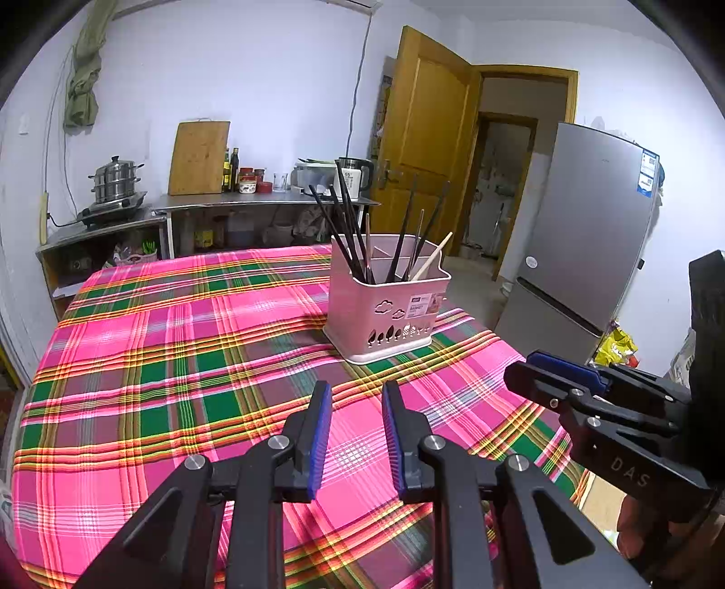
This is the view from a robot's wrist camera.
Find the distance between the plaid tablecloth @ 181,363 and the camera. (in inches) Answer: 12
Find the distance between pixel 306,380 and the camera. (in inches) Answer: 12
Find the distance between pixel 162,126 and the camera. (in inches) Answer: 39
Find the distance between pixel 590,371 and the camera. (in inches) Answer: 5
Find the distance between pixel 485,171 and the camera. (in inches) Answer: 122
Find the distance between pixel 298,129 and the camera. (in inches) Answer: 56
